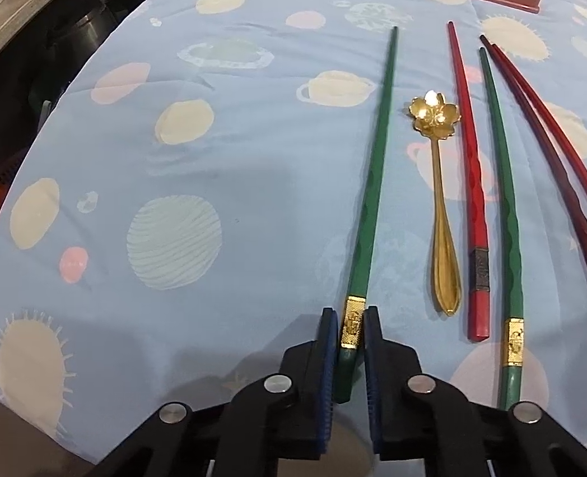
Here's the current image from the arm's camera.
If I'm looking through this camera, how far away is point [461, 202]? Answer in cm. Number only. 14.6
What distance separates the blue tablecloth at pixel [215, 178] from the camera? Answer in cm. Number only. 16.1
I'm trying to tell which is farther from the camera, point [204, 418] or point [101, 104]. point [101, 104]
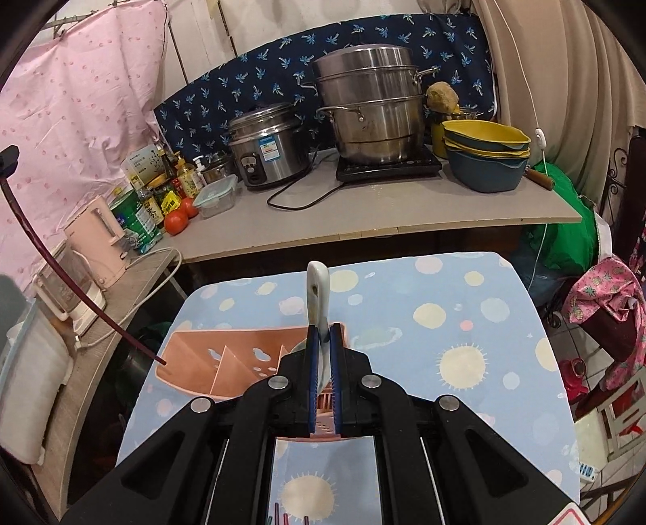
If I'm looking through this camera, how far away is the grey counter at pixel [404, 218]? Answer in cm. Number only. 47.7
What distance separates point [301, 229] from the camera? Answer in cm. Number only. 53.3
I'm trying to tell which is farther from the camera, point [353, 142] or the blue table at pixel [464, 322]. point [353, 142]
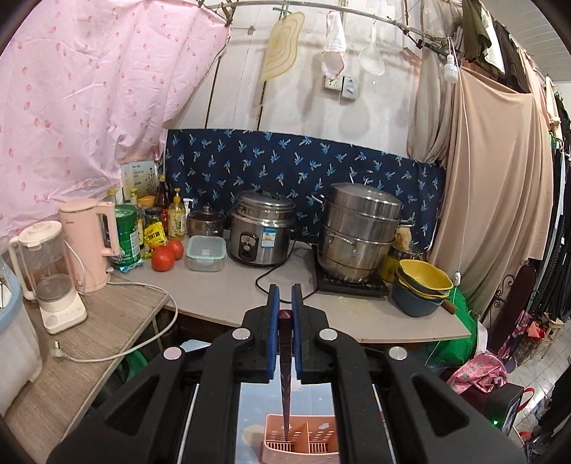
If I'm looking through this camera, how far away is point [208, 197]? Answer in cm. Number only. 110.6
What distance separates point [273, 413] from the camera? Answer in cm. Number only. 34.8
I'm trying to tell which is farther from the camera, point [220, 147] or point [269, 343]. point [220, 147]
